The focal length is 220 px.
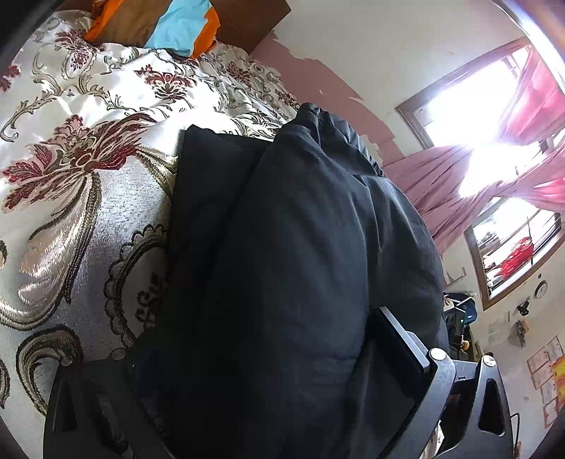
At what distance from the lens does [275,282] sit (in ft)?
0.24

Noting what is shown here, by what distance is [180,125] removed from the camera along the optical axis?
0.378 ft

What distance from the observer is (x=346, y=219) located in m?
0.10

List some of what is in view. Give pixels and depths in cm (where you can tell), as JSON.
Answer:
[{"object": "bed", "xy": [71, 176]}, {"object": "brown headboard", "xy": [247, 21]}, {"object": "dark padded jacket", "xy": [300, 247], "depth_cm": 7.9}]

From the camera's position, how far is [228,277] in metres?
0.08

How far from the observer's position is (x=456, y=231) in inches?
40.46

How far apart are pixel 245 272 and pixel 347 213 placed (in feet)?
0.18

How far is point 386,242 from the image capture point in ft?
0.38

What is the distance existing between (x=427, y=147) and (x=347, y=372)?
1349mm

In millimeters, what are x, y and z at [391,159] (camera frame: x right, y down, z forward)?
(640, -496, 1054)

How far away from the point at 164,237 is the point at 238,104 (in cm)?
52.2

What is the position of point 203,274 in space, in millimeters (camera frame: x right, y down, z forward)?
(-30, 11, 84)

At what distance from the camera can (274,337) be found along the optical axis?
6.8cm

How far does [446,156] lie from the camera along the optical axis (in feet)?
2.90

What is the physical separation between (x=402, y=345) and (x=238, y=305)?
0.07 meters

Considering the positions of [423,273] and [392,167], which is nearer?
[423,273]

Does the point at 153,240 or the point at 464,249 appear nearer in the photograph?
the point at 153,240

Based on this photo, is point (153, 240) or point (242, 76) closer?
point (153, 240)
